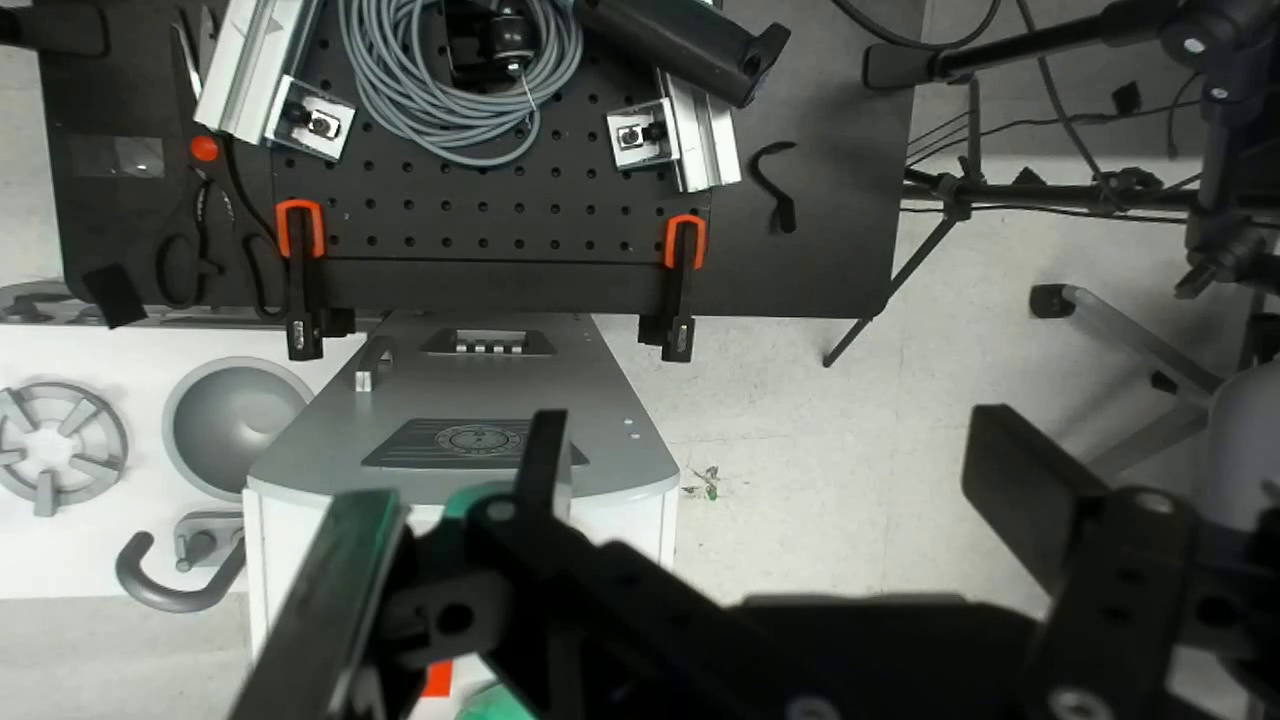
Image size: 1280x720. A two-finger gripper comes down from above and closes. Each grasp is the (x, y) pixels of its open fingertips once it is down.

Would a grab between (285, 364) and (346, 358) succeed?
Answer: No

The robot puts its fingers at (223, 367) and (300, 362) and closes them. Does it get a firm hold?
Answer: No

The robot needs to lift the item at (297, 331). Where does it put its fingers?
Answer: [[279, 280], [327, 280]]

